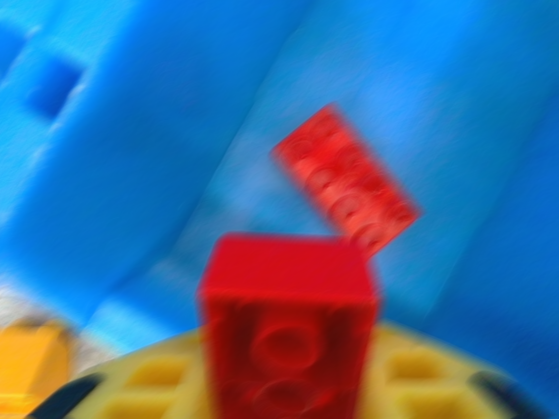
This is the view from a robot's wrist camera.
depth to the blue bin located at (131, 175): 0.09 m
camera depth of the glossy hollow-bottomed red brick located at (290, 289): 0.06 m
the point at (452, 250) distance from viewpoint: 0.17 m
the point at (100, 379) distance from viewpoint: 0.06 m
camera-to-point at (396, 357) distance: 0.07 m
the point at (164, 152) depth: 0.10 m
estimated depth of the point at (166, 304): 0.13 m
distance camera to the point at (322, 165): 0.15 m
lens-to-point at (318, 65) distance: 0.17 m
